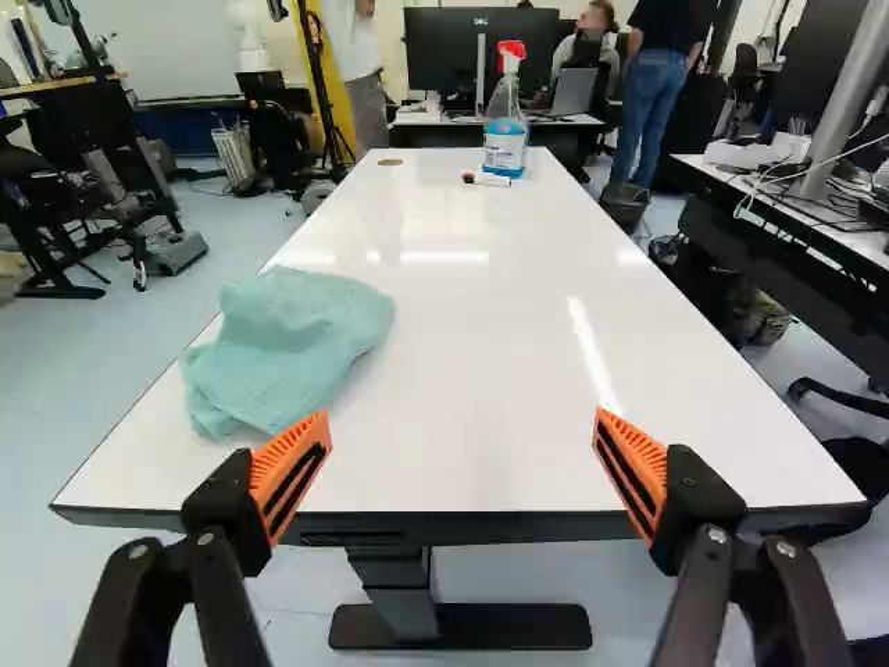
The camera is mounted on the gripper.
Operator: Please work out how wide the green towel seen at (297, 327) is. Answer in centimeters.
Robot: 12.4
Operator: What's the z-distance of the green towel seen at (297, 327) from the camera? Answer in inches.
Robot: 12.0
